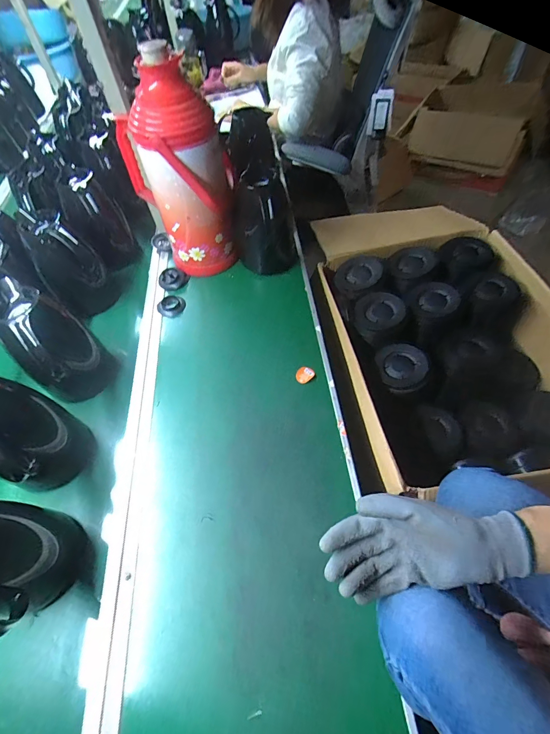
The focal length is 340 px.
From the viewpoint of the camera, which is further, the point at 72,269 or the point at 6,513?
the point at 72,269

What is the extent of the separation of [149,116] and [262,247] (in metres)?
0.309

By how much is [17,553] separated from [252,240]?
2.196 feet

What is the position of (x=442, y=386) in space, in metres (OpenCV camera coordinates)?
(0.369, 0.042, 0.752)

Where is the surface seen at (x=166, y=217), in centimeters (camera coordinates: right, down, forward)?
(-22.5, -30.9, 70.7)

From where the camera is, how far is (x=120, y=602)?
46.0 cm

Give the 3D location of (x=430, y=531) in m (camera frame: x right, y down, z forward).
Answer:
(0.148, 0.156, 0.324)

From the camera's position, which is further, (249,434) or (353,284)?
(353,284)

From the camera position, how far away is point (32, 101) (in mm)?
1301

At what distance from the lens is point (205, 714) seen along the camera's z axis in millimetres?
394

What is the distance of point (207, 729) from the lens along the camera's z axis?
0.387 meters

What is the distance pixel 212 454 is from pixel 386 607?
0.325 metres

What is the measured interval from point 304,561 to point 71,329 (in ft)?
1.716

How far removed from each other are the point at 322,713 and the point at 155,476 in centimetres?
36.6

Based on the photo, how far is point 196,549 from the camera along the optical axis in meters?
0.486

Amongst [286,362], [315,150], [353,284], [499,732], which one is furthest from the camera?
[315,150]

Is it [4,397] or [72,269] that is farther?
[72,269]

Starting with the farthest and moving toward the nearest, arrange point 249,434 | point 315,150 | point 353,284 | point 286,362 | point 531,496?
point 315,150
point 353,284
point 286,362
point 249,434
point 531,496

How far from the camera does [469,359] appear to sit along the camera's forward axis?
0.761 m

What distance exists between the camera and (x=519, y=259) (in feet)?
2.909

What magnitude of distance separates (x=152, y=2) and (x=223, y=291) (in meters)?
1.933

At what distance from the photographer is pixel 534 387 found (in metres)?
0.768

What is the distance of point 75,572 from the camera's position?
18.97 inches
